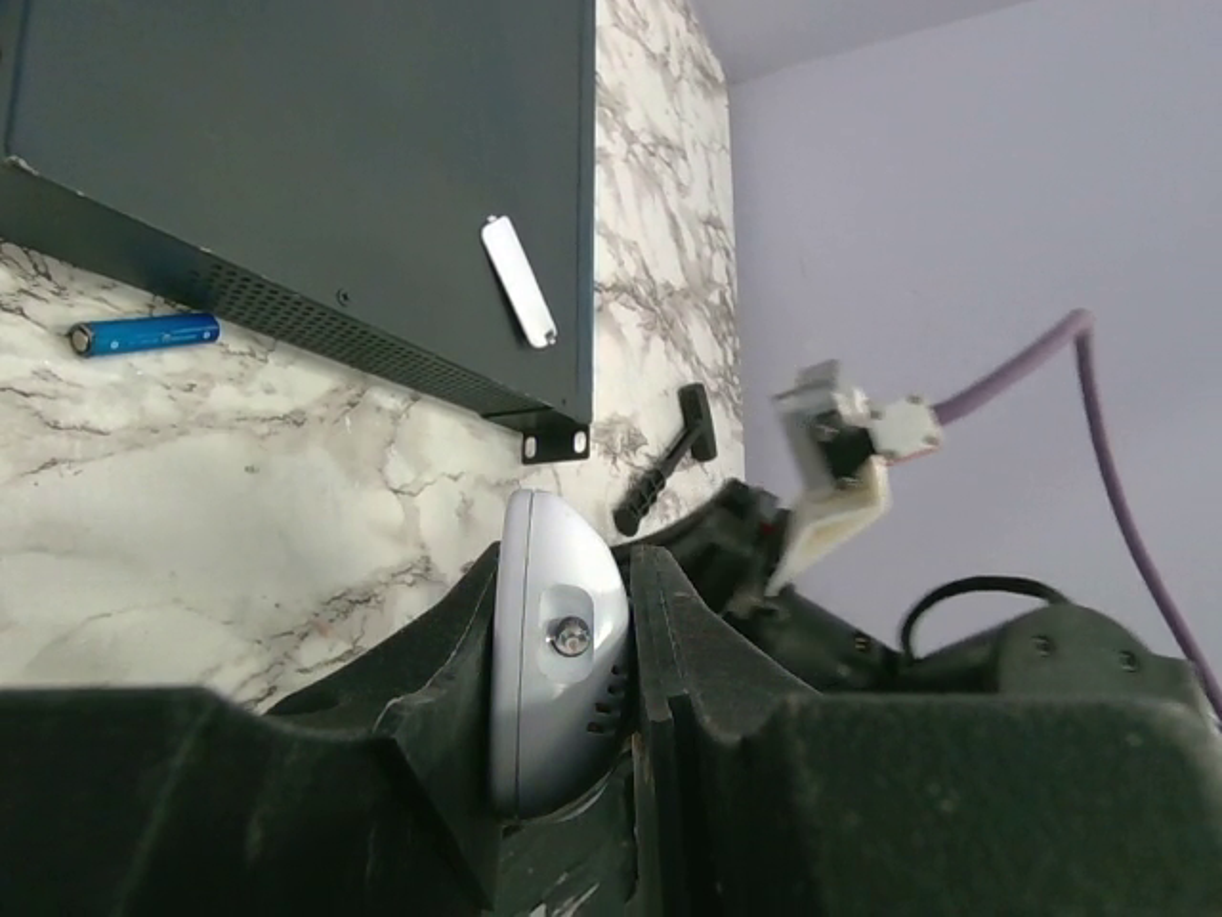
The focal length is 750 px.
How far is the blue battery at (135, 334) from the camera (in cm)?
21.6
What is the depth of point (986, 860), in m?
0.029
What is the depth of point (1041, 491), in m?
0.770
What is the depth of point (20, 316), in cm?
20.1
